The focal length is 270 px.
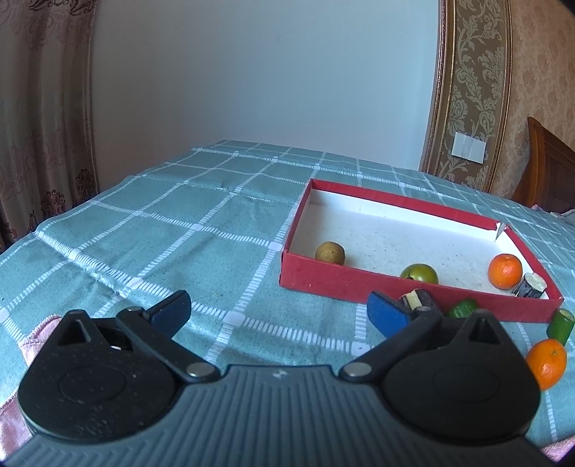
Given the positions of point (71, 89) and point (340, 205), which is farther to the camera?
point (71, 89)

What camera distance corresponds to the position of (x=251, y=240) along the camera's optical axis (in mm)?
276

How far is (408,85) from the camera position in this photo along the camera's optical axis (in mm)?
751

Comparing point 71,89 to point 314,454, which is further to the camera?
point 71,89

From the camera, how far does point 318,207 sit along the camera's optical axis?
355mm

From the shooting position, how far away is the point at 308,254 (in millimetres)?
256

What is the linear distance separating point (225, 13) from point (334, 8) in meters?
0.364

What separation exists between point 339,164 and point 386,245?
14.20 inches

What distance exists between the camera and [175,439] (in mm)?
36

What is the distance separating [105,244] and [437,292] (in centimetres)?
31.0

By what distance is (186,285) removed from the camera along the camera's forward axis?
0.207m

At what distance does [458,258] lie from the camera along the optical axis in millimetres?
276

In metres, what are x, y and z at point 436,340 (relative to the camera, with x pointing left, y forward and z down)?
(-0.058, 0.081, 0.042)

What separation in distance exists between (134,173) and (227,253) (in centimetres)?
86.3

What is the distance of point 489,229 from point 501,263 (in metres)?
0.136

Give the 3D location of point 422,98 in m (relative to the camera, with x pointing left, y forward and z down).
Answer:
(-0.497, 0.761, -0.452)

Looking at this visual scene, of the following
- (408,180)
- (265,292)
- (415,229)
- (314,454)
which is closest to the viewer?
(314,454)

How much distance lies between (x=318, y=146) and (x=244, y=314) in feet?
2.592

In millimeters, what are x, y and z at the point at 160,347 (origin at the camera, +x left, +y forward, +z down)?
(35, 68, 35)

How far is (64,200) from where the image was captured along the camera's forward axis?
2.392 feet

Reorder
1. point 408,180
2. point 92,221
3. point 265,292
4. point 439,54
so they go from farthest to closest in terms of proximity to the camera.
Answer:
point 439,54
point 408,180
point 92,221
point 265,292

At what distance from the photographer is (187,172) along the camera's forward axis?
447 millimetres

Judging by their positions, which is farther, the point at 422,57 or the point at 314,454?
the point at 422,57
